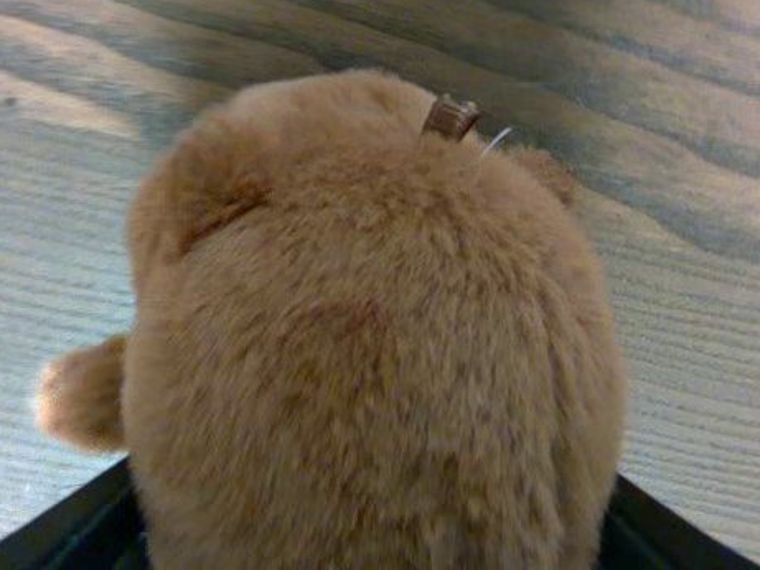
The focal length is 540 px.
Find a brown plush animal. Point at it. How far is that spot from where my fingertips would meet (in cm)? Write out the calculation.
Where the fingertips would meet: at (350, 464), depth ≈ 9.5 cm
Brown plush animal: at (356, 389), depth ≈ 6.3 cm
Ahead = object depth - fingertip depth = 6.3 - 9.5 = -3.2 cm
Right of the fingertips ≈ 0.1 cm
Down from the fingertips ≈ -2.0 cm
Total distance = sqrt(ahead^2 + right^2 + down^2) = sqrt((-3.2)^2 + 0.1^2 + (-2.0)^2) = 3.8 cm
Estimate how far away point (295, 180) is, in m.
0.071
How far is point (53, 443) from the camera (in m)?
0.143
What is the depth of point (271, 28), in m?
0.119
